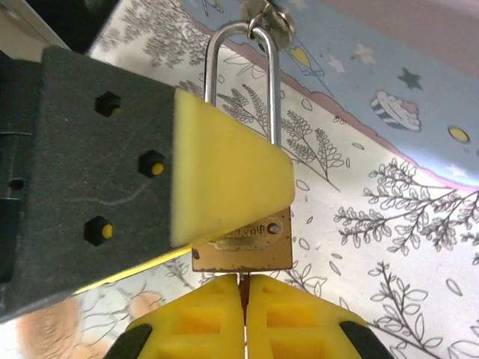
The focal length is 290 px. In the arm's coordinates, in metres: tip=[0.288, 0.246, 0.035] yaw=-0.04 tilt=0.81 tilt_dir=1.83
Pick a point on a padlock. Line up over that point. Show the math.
Padlock: pixel (243, 253)
Where the gripper would land: (262, 287)
Error right in the image: about 0.004 m
Error up in the image: about 0.010 m
Image right, in the arm's axes = (cos(yaw), sin(yaw)) = (cos(-0.04), sin(-0.04)) = (0.999, -0.040)
Image up, in the arm's axes = (-sin(yaw), cos(yaw)) = (0.040, 0.999)
Move = error right * image right + error up * image up = 0.004 * (0.999, -0.040) + 0.010 * (0.040, 0.999) = (0.004, 0.010) m
Target = tip + move = (0.288, 0.246) + (0.004, 0.010) = (0.292, 0.256) m
Distance to move = sqrt(0.004^2 + 0.010^2) = 0.011 m
Lined up already (within 0.02 m)? 0.011 < 0.02, so yes
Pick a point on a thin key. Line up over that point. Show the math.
Thin key: pixel (243, 280)
Where the gripper would land: (262, 287)
Error right in the image: about 0.003 m
Error up in the image: about 0.003 m
Image right, in the arm's axes = (cos(yaw), sin(yaw)) = (cos(-0.04), sin(-0.04)) = (0.999, -0.040)
Image up, in the arm's axes = (-sin(yaw), cos(yaw)) = (0.040, 0.999)
Move = error right * image right + error up * image up = 0.003 * (0.999, -0.040) + 0.003 * (0.040, 0.999) = (0.003, 0.003) m
Target = tip + move = (0.288, 0.246) + (0.003, 0.003) = (0.291, 0.249) m
Distance to move = sqrt(0.003^2 + 0.003^2) = 0.004 m
Lined up already (within 0.02 m)? 0.004 < 0.02, so yes
